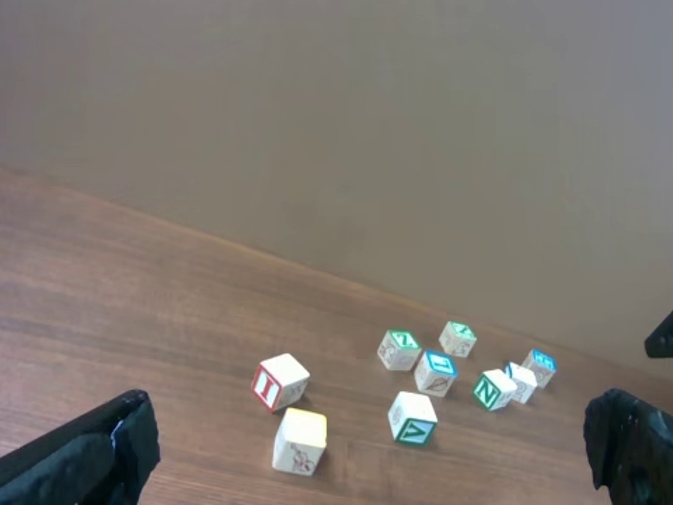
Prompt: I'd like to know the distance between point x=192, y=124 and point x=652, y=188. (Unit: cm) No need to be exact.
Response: 60 centimetres

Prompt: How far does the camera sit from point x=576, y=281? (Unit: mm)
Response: Around 628 millimetres.

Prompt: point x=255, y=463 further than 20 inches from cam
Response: No

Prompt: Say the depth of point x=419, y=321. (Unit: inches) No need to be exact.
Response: I'd estimate 23 inches.

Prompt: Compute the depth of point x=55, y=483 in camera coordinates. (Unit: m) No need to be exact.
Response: Approximately 0.07 metres.

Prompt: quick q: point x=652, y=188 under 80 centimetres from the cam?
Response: Yes

